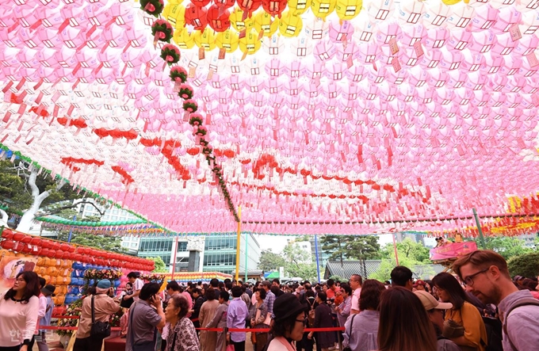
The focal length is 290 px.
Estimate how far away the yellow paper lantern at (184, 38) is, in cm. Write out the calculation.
Edges: (172, 38), (194, 38)
True size ≈ 23.9 cm
Size in pixels = 194 − 172 = 22 px
Depth = focal length × true size / size in pixels = 290 × 23.9 / 22 = 315.0 cm
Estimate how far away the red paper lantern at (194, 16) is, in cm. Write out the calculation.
Edges: (195, 5), (195, 29)
True size ≈ 22.5 cm
Size in pixels = 29 − 5 = 24 px
Depth = focal length × true size / size in pixels = 290 × 22.5 / 24 = 271.9 cm
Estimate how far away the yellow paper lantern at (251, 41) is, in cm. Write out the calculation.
Edges: (240, 50), (258, 33)
True size ≈ 27.3 cm
Size in pixels = √((258 − 240)² + (50 − 33)²) = 25 px
Depth = focal length × true size / size in pixels = 290 × 27.3 / 25 = 316.7 cm
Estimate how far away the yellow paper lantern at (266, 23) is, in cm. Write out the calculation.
Edges: (253, 17), (277, 29)
True size ≈ 27.4 cm
Size in pixels = √((277 − 253)² + (29 − 17)²) = 27 px
Depth = focal length × true size / size in pixels = 290 × 27.4 / 27 = 294.3 cm
